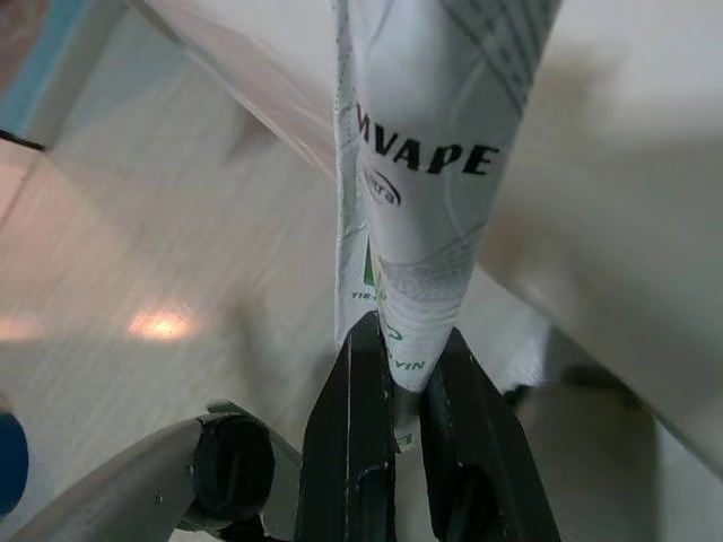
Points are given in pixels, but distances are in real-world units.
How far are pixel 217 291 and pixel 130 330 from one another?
0.237 m

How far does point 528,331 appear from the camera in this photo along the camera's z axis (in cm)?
55.7

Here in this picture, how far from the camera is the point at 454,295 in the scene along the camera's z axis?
0.206 ft

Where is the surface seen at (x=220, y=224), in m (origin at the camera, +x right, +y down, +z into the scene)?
(-0.262, -0.074, 0.860)

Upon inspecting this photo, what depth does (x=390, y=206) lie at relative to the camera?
0.199 feet

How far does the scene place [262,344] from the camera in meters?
0.766

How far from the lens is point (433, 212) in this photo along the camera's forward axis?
0.061 m

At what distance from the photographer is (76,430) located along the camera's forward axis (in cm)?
95.7

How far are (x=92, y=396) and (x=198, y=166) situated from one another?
524 millimetres

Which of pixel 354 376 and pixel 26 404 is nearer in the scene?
pixel 354 376

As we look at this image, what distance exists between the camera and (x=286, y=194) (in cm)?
79.8

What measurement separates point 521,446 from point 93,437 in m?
1.072

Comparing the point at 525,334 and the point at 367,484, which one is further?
the point at 525,334

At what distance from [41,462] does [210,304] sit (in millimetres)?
585

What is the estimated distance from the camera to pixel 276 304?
766 millimetres

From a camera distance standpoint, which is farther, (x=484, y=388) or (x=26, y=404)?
(x=26, y=404)

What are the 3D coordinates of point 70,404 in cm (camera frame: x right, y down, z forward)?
(-62.0, 30.3, 97.9)
